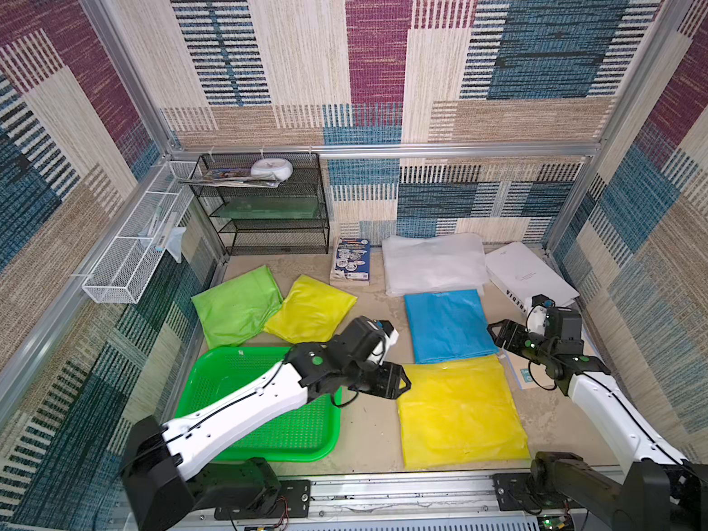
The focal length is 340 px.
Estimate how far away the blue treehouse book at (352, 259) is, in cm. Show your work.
True size: about 12.3 cm
Edges: (334, 259), (370, 259)
Size in pixels = 370 - 334 = 36 px
Distance = focal length * true size / size in pixels = 340 * 12.3 / 36 = 116.2 cm
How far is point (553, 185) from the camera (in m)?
1.085
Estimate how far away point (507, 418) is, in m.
0.862
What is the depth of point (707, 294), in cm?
68.1
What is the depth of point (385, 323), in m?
0.701
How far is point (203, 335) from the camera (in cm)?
100.4
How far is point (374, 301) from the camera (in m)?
1.087
